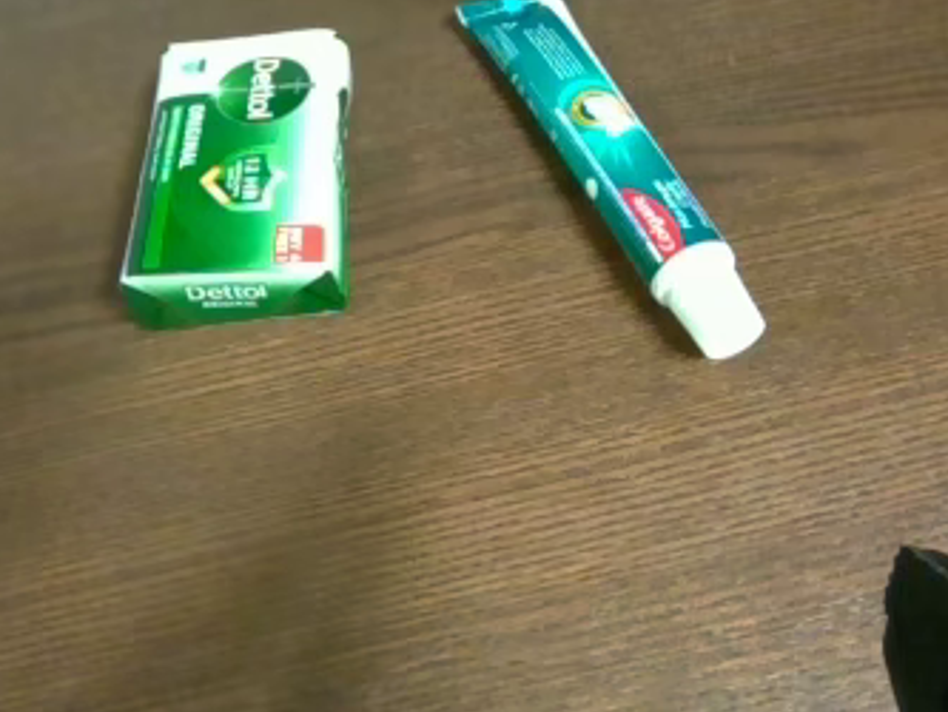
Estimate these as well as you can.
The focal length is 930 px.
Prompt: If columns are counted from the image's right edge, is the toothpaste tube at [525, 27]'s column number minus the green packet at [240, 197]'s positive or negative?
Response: Negative

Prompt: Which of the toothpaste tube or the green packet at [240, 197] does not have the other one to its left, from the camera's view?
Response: The green packet

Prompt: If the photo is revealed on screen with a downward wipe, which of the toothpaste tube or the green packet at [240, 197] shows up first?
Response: The toothpaste tube

